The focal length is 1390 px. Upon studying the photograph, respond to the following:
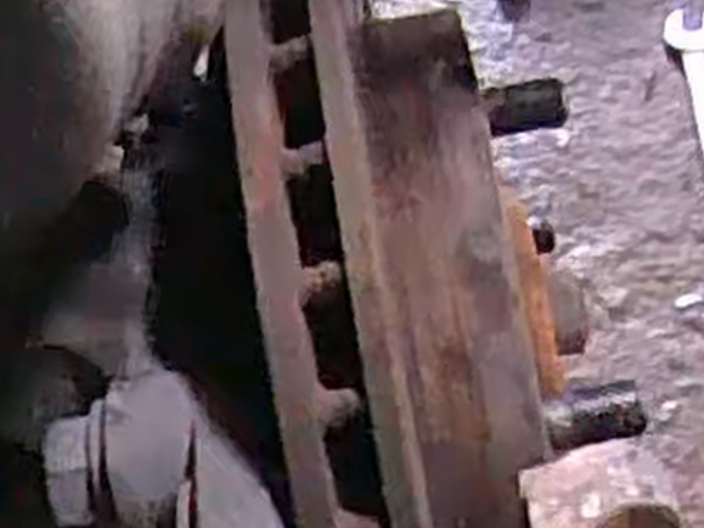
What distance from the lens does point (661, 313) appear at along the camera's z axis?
2.100 ft

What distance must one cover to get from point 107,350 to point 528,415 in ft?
0.25

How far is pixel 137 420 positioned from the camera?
0.728 ft

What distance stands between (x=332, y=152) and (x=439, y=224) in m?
0.05

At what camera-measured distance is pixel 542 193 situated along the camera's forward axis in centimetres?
66.9

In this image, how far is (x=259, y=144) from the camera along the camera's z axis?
0.686 ft

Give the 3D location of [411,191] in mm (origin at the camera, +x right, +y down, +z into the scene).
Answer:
(11, -14, 258)

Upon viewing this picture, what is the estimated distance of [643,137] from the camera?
0.67m

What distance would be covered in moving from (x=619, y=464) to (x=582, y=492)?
1.1 cm

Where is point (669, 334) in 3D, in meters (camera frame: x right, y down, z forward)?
(0.146, 0.032, 0.637)

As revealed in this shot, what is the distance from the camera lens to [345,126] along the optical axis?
0.21 metres

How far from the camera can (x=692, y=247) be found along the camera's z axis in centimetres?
65.3

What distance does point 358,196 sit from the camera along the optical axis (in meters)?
0.20

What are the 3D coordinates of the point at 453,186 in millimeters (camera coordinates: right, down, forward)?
(19, -15, 258)

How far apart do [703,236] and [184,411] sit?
1.564 feet

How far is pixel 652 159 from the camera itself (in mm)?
671
